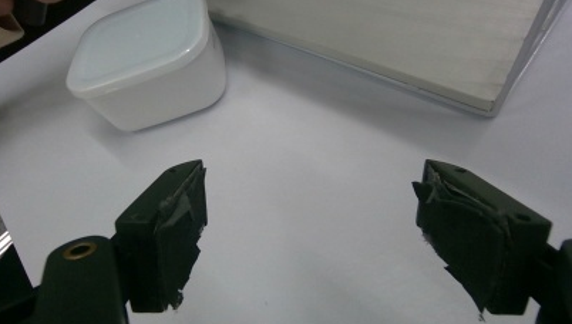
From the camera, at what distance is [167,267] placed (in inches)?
2.75

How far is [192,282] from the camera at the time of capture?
0.20m

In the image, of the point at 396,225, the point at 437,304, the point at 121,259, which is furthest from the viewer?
the point at 396,225

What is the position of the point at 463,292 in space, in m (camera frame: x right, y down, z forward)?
(0.095, 0.070, 0.165)

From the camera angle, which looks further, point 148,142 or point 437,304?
point 148,142

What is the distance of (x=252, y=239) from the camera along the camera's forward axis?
210 millimetres

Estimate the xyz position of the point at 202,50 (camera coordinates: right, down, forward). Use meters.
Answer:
(-0.066, -0.089, 0.246)

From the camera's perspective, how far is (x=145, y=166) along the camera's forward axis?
26.9cm

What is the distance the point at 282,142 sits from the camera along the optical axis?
0.25m

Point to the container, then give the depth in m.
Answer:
[151, 58], 0.241 m

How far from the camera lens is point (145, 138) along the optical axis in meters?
0.29

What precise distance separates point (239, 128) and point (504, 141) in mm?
195

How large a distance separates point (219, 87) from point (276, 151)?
0.09m

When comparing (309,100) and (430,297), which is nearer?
(430,297)

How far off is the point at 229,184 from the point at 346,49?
151 millimetres

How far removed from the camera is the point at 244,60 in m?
0.31

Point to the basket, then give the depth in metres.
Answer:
(413,34), 0.255 metres

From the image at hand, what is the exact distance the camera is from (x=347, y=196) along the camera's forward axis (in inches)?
8.25

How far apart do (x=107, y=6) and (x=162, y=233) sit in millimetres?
523
